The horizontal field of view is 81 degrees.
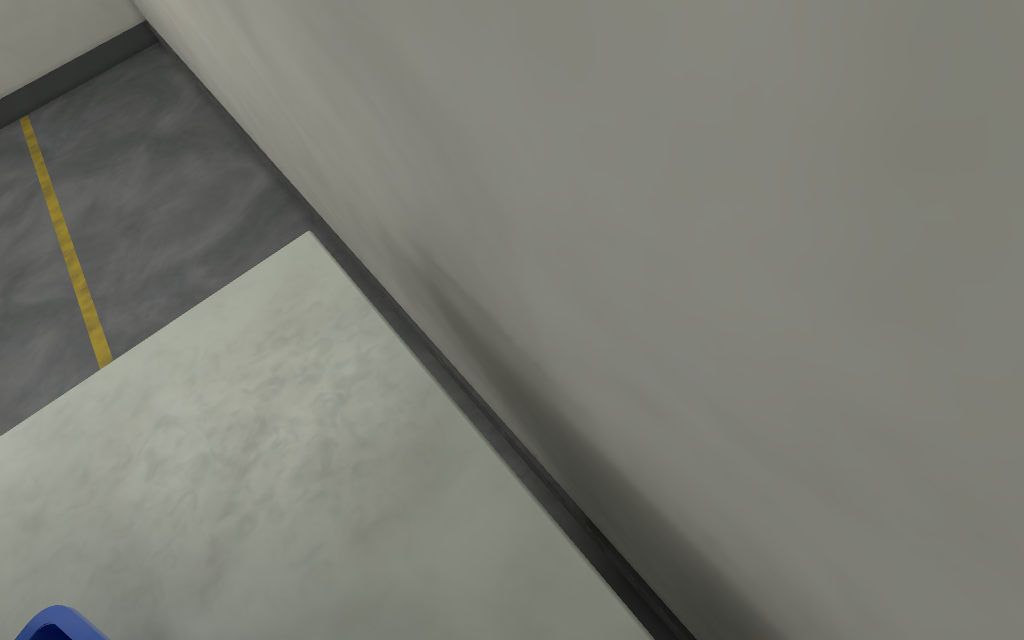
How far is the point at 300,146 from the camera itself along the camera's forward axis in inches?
48.68

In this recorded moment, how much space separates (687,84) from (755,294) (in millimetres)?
95

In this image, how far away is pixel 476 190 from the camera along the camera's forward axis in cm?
47.5

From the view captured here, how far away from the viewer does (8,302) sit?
90.79 inches

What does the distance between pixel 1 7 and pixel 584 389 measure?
3.91 meters

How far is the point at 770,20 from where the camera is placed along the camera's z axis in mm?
167

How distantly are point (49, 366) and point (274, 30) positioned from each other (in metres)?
1.91

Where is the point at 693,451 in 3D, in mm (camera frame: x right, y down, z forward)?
(135, 98, 445)

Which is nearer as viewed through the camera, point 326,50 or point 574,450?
point 326,50

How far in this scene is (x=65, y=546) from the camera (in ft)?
2.31

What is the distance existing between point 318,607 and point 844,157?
60.9 centimetres

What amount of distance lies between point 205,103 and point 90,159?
0.59m

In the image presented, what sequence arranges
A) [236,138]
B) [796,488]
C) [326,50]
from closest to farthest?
[796,488] < [326,50] < [236,138]

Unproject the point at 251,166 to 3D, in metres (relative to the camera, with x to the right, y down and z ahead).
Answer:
(-1.078, -0.635, 2.473)

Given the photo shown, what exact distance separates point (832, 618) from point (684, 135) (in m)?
0.38

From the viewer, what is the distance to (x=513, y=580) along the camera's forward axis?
0.57 meters

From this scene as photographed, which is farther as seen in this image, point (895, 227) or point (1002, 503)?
point (1002, 503)

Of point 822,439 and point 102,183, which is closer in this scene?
point 822,439

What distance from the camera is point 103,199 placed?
101.82 inches

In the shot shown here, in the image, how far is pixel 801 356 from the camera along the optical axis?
0.840ft

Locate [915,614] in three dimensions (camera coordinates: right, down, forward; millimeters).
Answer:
(216, 158, 320)

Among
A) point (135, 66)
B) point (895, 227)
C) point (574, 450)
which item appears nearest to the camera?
point (895, 227)

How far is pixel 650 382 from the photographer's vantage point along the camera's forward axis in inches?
16.82
